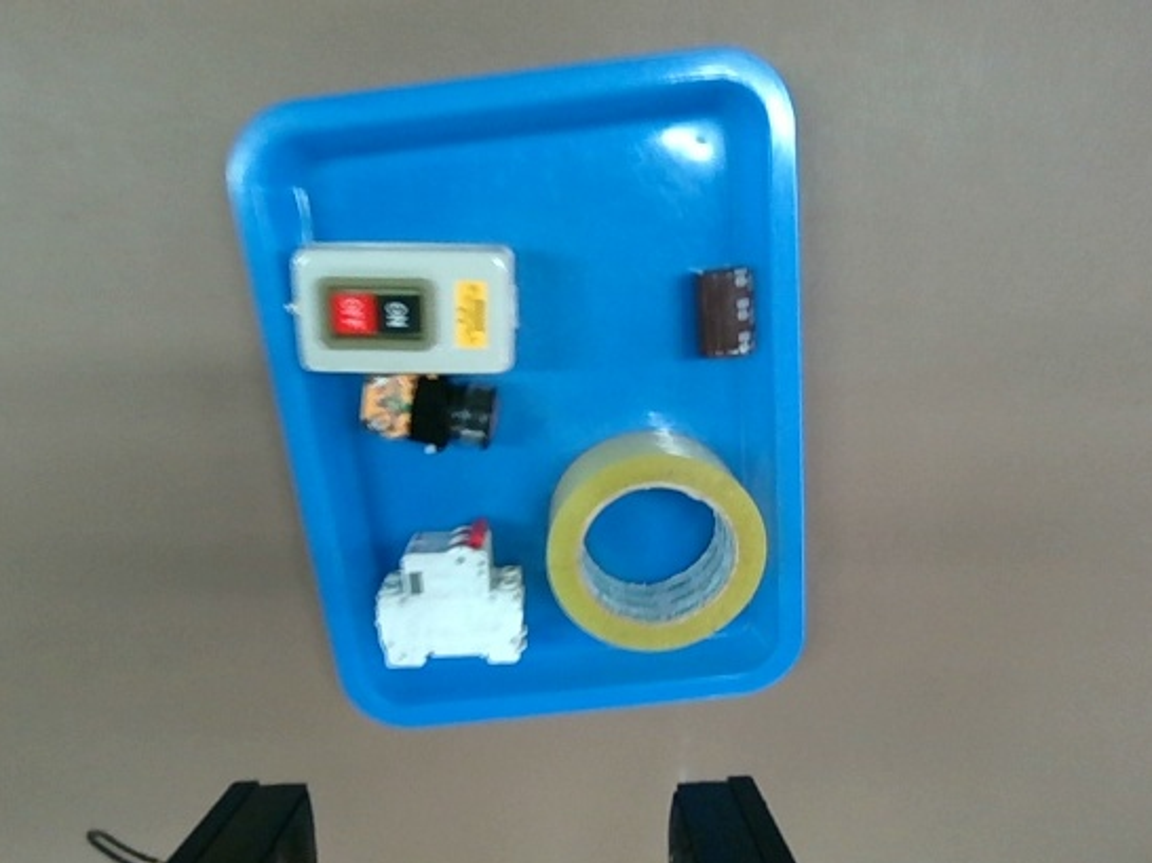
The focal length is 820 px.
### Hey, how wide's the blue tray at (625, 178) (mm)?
262 mm

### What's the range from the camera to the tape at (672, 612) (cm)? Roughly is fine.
45 cm

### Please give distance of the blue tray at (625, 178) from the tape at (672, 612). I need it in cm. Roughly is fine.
23 cm

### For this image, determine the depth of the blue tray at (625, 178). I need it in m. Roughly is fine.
0.41 m

